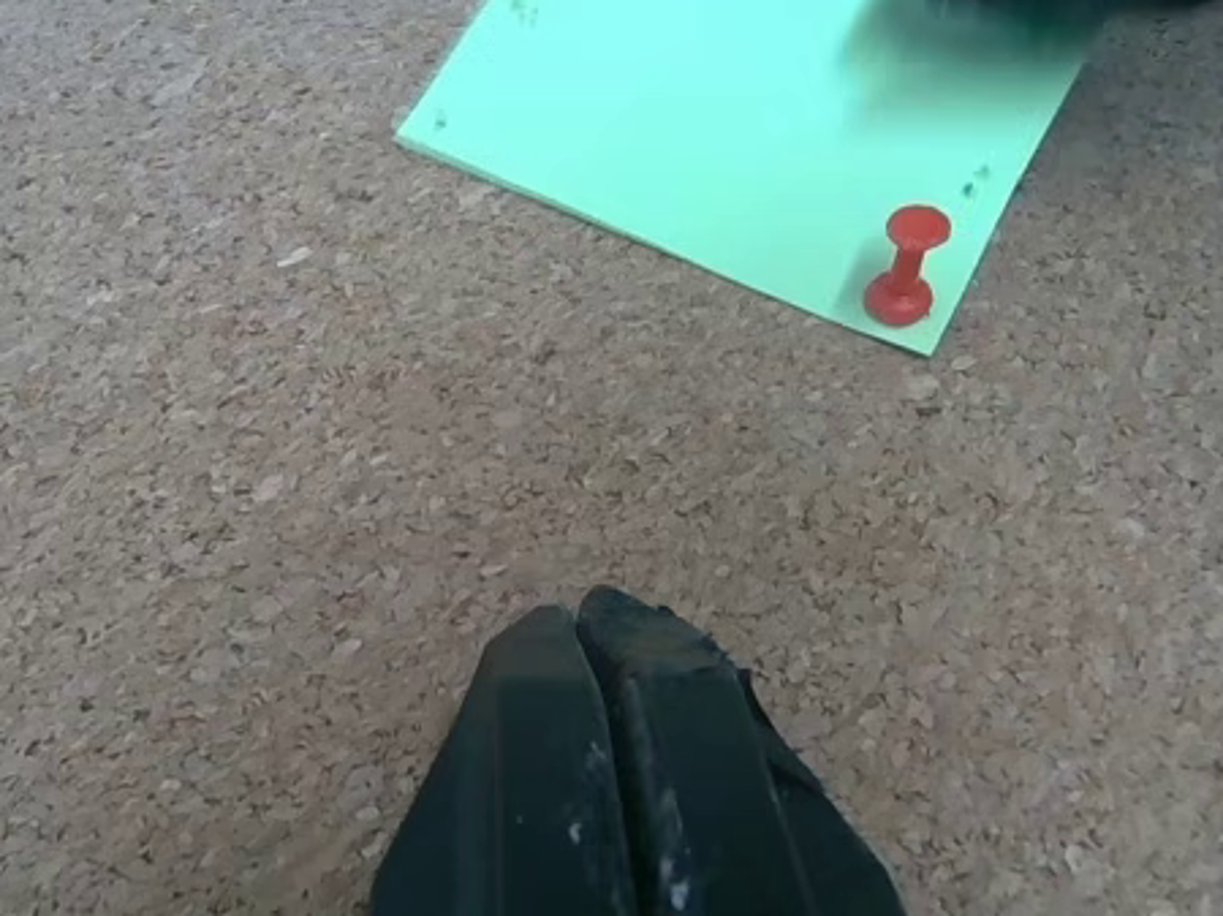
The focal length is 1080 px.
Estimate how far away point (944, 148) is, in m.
0.147
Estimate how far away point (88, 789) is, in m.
0.098
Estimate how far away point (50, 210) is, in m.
0.140
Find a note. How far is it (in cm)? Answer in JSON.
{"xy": [746, 88], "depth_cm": 15.4}
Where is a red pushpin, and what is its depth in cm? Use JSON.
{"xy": [903, 267], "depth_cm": 12.3}
